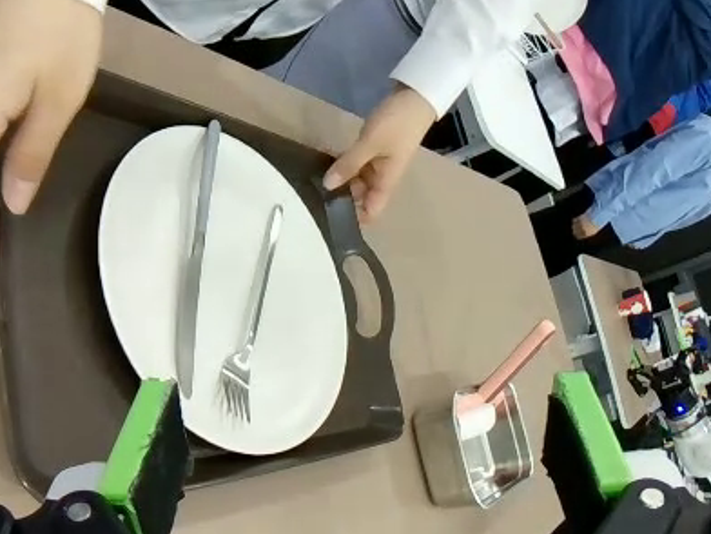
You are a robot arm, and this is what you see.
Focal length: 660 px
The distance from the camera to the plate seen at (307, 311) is 56 centimeters.
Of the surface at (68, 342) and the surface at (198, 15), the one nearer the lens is the surface at (68, 342).
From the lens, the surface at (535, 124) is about 168 centimeters away.
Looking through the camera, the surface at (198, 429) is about 41 centimeters away.
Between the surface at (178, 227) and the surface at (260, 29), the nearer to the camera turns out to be the surface at (178, 227).
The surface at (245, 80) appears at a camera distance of 63 centimeters.
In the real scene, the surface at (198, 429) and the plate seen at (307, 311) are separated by 17 centimeters, point to point.
